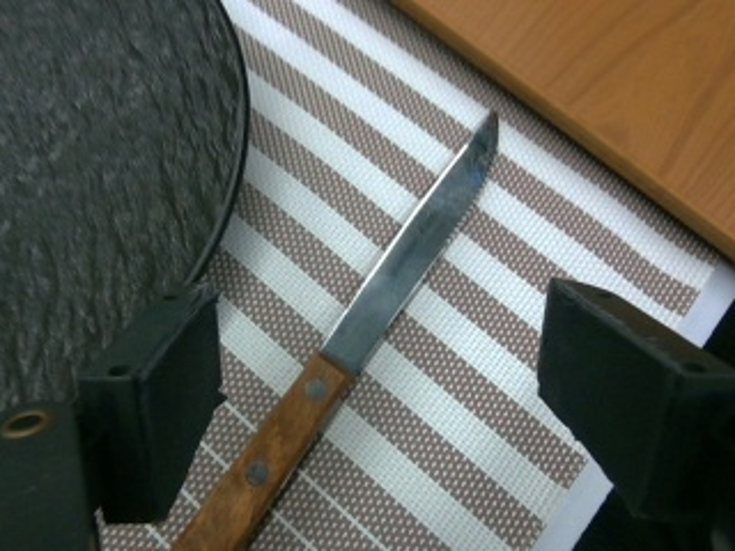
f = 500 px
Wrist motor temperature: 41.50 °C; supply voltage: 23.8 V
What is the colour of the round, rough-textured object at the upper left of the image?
The round, rough-textured object is black.
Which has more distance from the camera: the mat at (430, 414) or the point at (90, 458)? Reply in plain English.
I think the mat at (430, 414).
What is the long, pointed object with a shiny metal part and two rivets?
It is a knife.
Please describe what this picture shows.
A knife with a wooden handle lies on a brown and white striped mat between two dark gripper fingers, with a round black textured object to the left and a flat wooden surface at the upper right.
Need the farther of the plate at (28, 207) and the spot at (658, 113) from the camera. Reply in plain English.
Farther: the spot at (658, 113)
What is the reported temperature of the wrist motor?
41.50 °C
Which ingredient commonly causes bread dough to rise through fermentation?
Yeast
